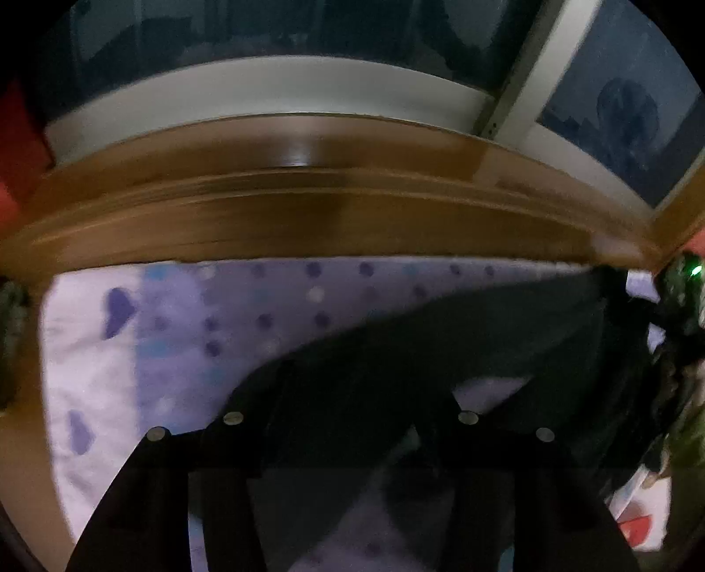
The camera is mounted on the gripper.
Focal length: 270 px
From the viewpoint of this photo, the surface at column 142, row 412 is 148 mm away.
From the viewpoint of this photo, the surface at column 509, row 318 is 225 mm away.
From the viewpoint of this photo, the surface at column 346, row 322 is 209 mm away.
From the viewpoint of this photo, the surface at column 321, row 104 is 231 mm away.
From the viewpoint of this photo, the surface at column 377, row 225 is 211 mm away.
